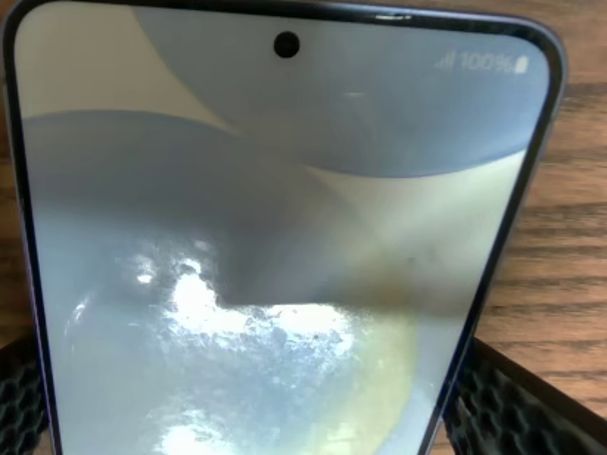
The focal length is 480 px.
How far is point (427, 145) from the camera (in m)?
0.071
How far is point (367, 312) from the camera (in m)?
0.083
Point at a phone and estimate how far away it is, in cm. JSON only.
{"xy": [277, 147], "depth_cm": 7.1}
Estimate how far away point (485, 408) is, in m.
0.072
